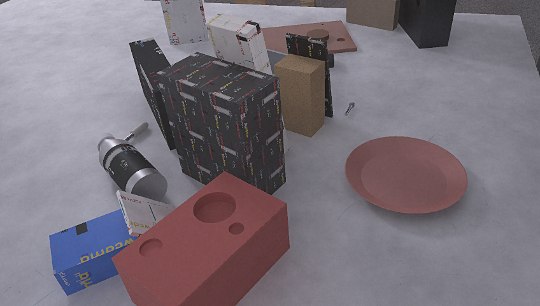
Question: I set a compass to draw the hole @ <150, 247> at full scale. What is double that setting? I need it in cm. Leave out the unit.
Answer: 2.2

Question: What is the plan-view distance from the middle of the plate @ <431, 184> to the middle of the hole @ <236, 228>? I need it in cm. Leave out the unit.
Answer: 24.4

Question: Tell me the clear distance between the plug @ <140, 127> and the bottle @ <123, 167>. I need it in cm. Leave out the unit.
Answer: 1.2

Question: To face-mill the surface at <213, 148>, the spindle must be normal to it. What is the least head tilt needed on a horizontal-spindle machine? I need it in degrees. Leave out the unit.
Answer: 0

